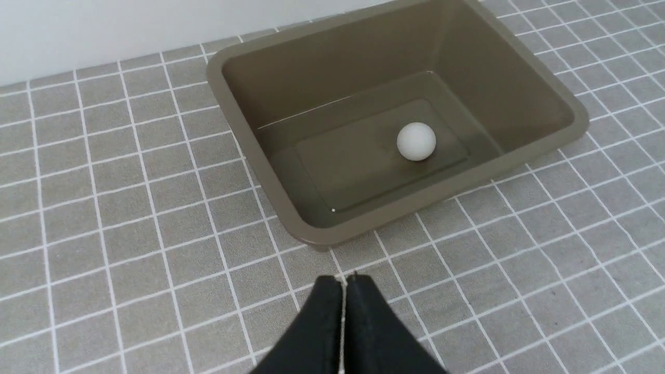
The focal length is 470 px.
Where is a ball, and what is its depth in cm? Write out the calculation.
Location: (416, 138)
Opposite edges: (416, 122), (416, 161)
Apparent size = 161 - 122 = 39 px
Actual size ≈ 4.0 cm
Distance = focal length · actual size / apparent size = 470 · 4.0 / 39 = 48.2 cm
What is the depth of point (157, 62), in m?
0.552
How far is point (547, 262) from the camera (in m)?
0.449
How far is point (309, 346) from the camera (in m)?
0.081
